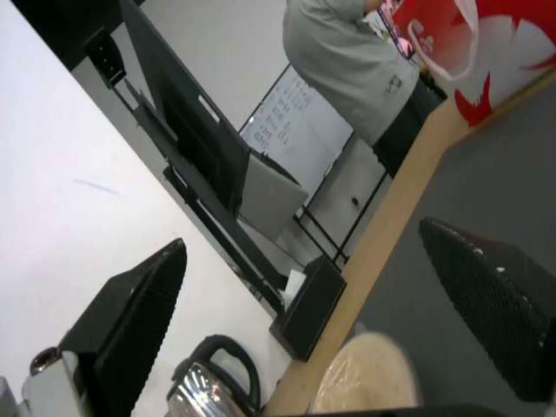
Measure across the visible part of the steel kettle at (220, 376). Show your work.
Actual size ≈ 20.0 cm
Edge pixels: (173, 376), (258, 376)
Size in pixels = 258 − 173 = 85 px
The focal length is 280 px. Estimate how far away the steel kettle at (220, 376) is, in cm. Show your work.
Depth = focal length × actual size ÷ size in pixels = 280 × 20.0 ÷ 85 = 65.9 cm
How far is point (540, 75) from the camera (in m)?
0.507
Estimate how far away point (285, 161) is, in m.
2.952
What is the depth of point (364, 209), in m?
3.407
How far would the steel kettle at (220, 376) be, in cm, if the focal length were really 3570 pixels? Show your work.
Depth = focal length × actual size ÷ size in pixels = 3570 × 20.0 ÷ 85 = 840.0 cm
